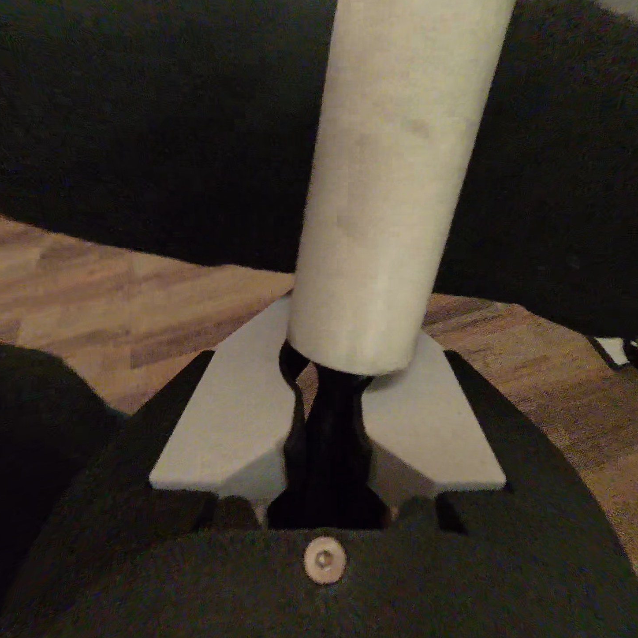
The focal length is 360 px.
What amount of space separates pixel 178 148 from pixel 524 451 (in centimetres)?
10.0

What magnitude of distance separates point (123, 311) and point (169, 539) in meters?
1.81

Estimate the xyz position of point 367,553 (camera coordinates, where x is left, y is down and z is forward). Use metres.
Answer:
(-0.007, 0.033, 0.051)

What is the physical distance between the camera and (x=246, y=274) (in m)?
1.68

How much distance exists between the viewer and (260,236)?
0.409ft

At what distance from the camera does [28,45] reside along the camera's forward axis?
6.9cm

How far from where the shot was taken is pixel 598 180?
87 mm

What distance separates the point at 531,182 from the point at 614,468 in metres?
1.40

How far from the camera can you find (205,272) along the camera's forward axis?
1.72 meters

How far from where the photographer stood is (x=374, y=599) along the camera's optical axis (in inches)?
1.81

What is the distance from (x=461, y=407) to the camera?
0.254 feet

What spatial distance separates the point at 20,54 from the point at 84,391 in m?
0.32

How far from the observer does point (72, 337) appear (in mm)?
1597

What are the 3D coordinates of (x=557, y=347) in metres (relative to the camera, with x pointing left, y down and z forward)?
(-0.900, 0.103, 1.312)

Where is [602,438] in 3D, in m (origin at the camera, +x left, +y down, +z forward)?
(-0.921, 0.384, 1.129)

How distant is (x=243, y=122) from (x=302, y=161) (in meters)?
0.02

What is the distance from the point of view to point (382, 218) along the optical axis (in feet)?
0.20

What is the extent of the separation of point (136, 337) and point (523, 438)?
170.2 cm
